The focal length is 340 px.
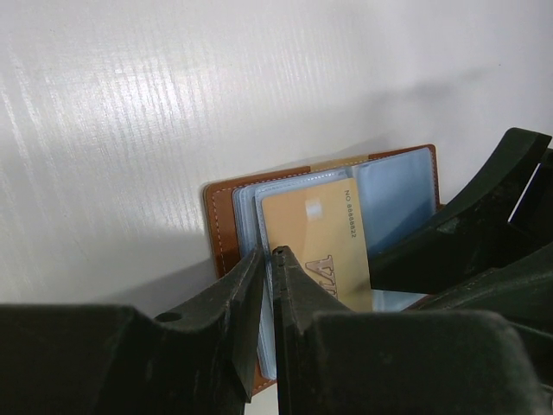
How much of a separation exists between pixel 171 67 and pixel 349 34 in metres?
0.12

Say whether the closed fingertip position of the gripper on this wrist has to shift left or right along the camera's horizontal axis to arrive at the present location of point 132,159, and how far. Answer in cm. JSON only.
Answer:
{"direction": "left", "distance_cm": 4.7}

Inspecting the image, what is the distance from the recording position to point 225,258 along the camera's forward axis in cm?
14.9

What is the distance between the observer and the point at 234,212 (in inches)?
5.85

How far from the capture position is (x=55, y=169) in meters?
0.11

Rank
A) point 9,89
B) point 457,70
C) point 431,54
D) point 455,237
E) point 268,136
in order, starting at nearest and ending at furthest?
point 9,89
point 268,136
point 455,237
point 431,54
point 457,70

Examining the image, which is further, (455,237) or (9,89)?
(455,237)

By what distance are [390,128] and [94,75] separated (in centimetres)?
18.1

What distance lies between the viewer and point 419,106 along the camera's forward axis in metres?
0.25

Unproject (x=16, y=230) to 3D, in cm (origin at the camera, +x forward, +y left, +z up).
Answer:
(10.3, 8.0, -0.6)

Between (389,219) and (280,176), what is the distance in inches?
2.80

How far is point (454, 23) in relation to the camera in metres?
0.28

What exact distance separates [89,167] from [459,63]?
0.31 m

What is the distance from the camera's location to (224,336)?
77 millimetres

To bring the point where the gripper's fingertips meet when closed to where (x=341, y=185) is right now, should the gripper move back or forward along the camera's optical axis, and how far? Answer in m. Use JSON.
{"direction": "forward", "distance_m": 0.022}

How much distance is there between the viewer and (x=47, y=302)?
0.11 meters

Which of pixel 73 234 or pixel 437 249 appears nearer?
pixel 73 234

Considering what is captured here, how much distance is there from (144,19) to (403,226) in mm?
166

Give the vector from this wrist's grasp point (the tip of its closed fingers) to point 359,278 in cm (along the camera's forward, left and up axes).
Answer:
(3.0, -4.9, -1.7)

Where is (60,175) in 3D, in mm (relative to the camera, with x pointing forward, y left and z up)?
(109, 71, 12)

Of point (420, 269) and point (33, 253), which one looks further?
point (420, 269)

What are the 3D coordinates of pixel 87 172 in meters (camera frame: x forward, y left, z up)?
(0.114, 0.065, 0.013)

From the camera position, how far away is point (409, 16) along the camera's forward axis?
23.6 centimetres

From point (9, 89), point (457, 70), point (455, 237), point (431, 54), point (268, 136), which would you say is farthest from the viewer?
point (457, 70)

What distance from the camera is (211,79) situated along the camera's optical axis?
0.14m

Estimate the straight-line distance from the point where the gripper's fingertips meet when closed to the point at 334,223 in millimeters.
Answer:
42
